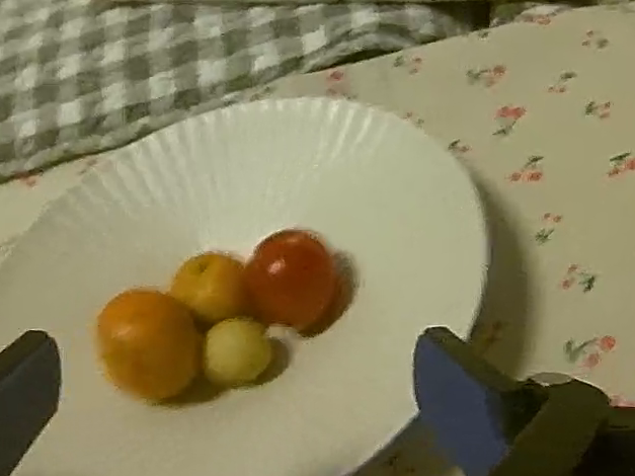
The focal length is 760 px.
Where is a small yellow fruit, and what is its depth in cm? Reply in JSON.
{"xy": [237, 349], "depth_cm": 27.4}
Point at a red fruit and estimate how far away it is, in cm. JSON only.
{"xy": [289, 279], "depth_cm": 27.7}
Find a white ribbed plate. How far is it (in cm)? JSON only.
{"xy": [340, 151], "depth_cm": 32.7}
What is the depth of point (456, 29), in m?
0.401
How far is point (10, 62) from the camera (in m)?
0.480
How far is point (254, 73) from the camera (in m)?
0.416
